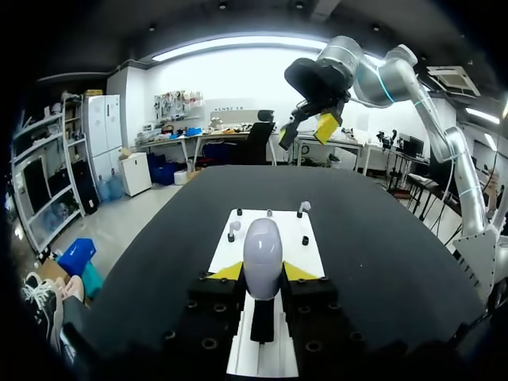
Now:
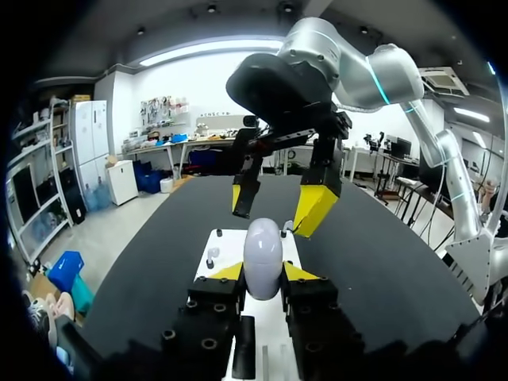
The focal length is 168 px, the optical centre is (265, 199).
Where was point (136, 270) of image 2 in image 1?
[155, 247]
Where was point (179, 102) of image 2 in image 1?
[193, 97]
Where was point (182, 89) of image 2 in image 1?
[197, 83]
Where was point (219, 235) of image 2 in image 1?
[239, 214]
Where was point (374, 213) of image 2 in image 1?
[385, 207]
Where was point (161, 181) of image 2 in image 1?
[175, 173]
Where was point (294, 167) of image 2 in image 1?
[307, 162]
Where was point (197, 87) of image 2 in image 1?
[211, 82]
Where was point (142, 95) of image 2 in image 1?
[155, 90]
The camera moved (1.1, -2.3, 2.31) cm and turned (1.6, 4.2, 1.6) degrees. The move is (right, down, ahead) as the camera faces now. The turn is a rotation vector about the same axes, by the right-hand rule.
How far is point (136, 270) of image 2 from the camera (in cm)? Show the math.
Same point in image 1: (155, 247)
Lens distortion: too large to triangulate
Depth by eye ≈ 20.7 cm
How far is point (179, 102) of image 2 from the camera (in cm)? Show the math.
Same point in image 1: (193, 97)
Lens distortion: too large to triangulate
Depth by eye ≈ 245.0 cm
